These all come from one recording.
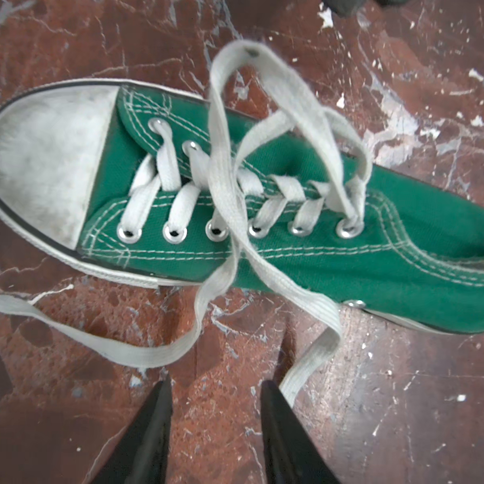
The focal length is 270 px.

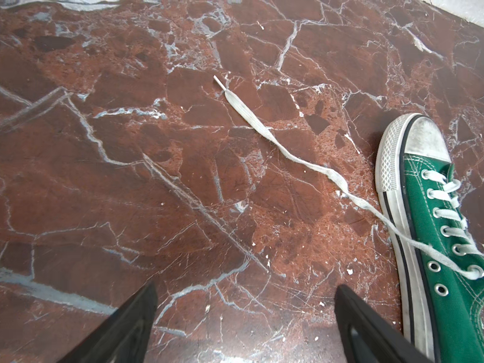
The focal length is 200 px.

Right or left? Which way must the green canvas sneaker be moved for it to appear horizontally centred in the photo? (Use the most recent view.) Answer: Left
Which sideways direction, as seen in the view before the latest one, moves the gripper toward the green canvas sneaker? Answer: Left
